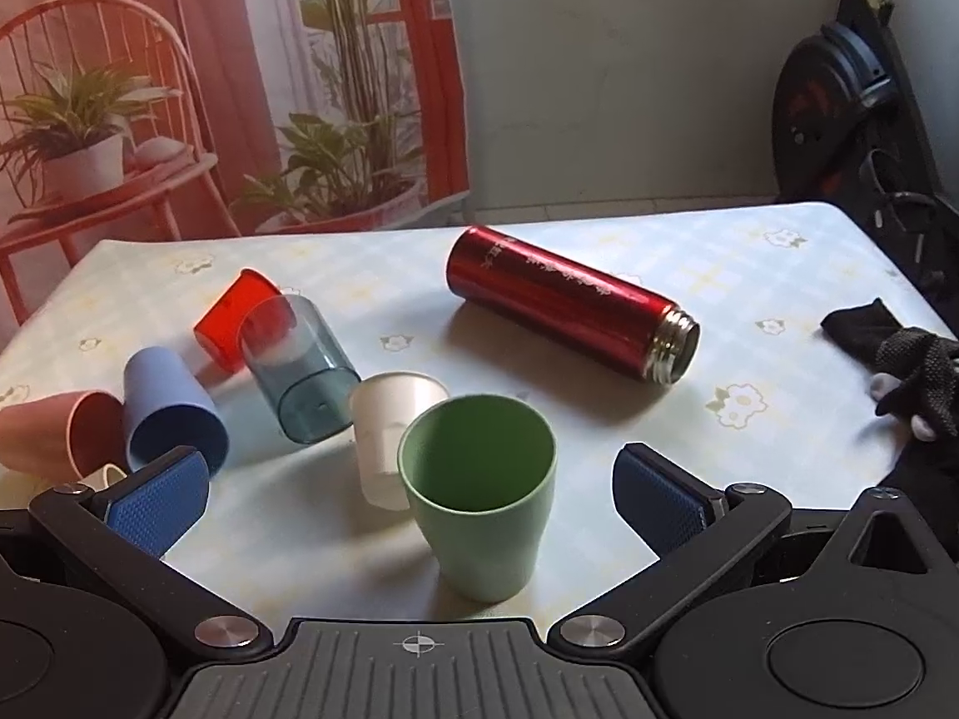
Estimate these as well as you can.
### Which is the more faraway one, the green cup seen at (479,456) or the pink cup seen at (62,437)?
pink cup

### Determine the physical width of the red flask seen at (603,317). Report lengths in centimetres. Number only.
5.7

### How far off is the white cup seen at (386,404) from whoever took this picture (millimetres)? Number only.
359

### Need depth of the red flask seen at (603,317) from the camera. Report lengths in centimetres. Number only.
40.9

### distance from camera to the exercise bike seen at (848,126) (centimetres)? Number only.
91.5

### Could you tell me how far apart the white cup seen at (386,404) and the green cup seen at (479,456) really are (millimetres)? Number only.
77

